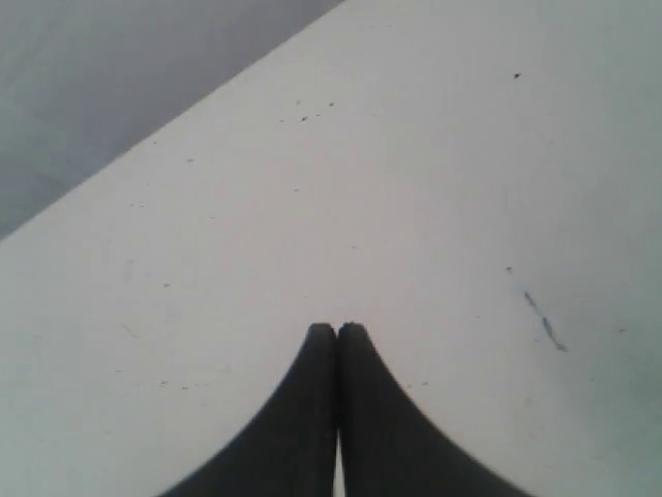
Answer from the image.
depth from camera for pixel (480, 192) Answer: I'd estimate 24.9 cm.
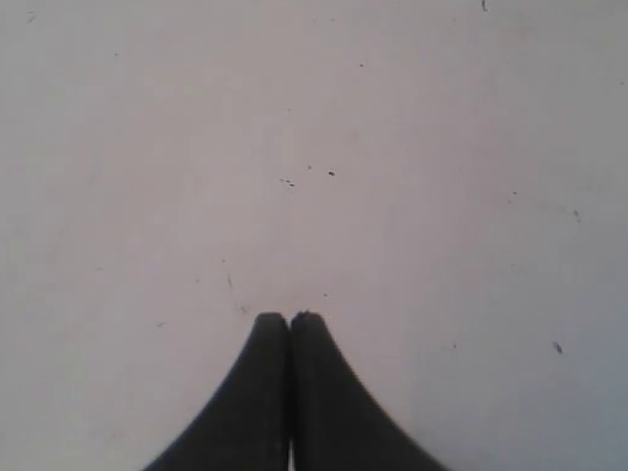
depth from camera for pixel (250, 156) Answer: I'd estimate 32.6 cm.
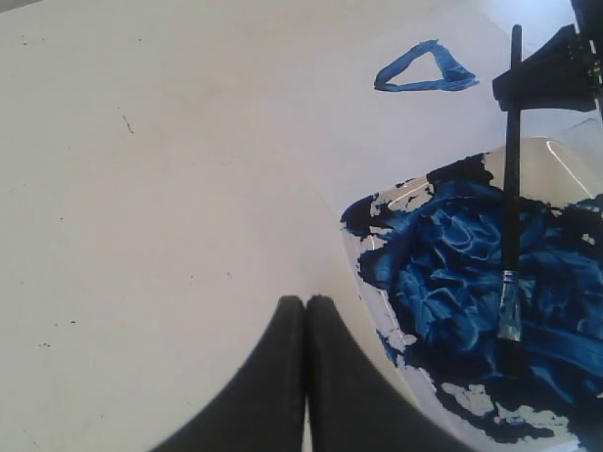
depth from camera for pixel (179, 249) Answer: I'd estimate 40.5 cm.
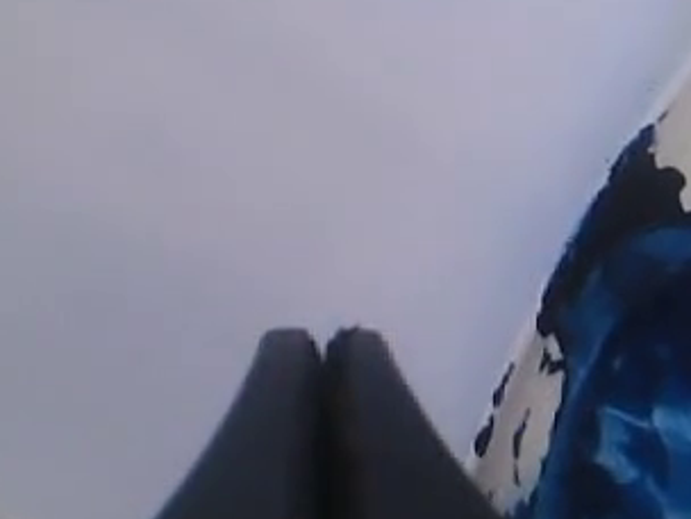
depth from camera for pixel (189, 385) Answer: I'd estimate 24.1 cm.
